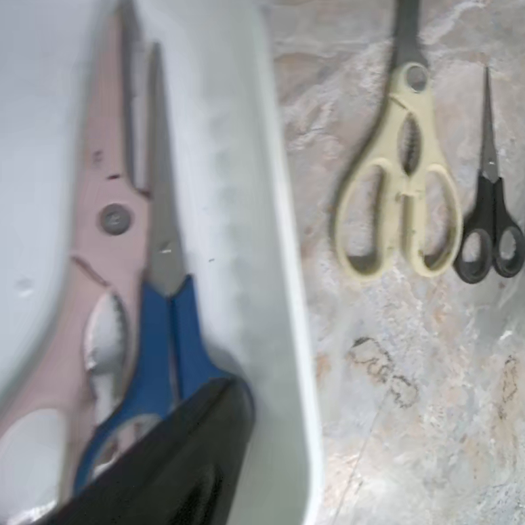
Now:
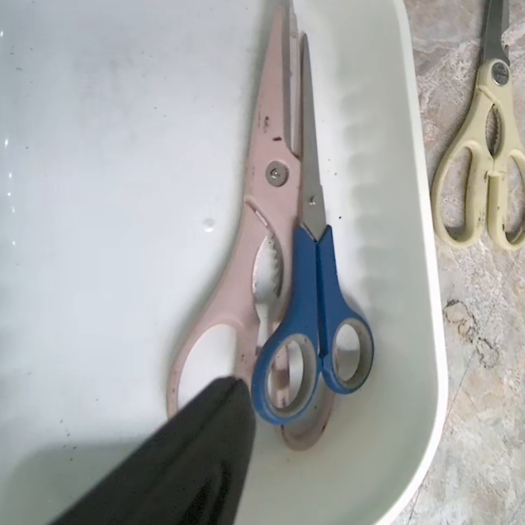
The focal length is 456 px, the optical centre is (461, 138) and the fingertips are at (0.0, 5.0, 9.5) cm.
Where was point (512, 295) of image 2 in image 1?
[434, 324]
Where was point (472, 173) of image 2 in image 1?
[383, 194]
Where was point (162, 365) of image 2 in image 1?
out of view
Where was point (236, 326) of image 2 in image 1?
[64, 409]
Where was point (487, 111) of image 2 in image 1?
[401, 122]
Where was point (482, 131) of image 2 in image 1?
[394, 145]
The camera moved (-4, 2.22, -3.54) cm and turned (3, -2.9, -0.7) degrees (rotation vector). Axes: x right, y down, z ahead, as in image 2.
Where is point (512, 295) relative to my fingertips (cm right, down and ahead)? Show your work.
In image 1: (434, 324)
Lens distortion: small
Without the rotation = (434, 324) rotated by (-3, 2.9, 0.7) degrees = (454, 352)
Disparity in x = 454 − 512 = -58 px
Pixels from centre = 454 − 461 = -7 px
Depth = (focal length × move right − pixels from centre × move ahead) ÷ disparity = (456 × (-4) − (-7) × (-3.54)) ÷ (-58) = (-1824 − 24.78) ÷ (-58) = -1848.78 ÷ (-58) = 31.9 cm
Right of the camera ≈ 3.6 cm
Down from the camera ≈ 10.4 cm
From the fingertips = (right, down, depth) − fingertips = (3.6, 10.4, 31.9) − (0.0, 5.0, 9.5) = (3.6, 5.4, 22.4) cm
Between the fingers? no
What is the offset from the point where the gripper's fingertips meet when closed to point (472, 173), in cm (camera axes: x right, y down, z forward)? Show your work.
In image 1: (383, 194)
Lens distortion: small
Without the rotation = (383, 194) rotated by (-3, 2.9, 0.7) degrees = (405, 217)
Disparity in x = 405 − 472 = -67 px
Pixels from centre = 405 − 461 = -56 px
Depth = (focal length × move right − pixels from centre × move ahead) ÷ disparity = (456 × (-4) − (-56) × (-3.54)) ÷ (-67) = (-1824 − 198.24) ÷ (-67) = -2022.24 ÷ (-67) = 30.2 cm
Right of the camera = (x − centre x) × depth ÷ focal length = (472 − 461) × 30.2 ÷ 456 = 0.7 cm
Down from the camera = (y − centre y) × depth ÷ focal length = (173 − 138) × 30.2 ÷ 456 = 2.3 cm
From the fingertips = (right, down, depth) − fingertips = (0.7, 2.3, 30.2) − (0.0, 5.0, 9.5) = (0.7, -2.7, 20.7) cm
Between the fingers? no
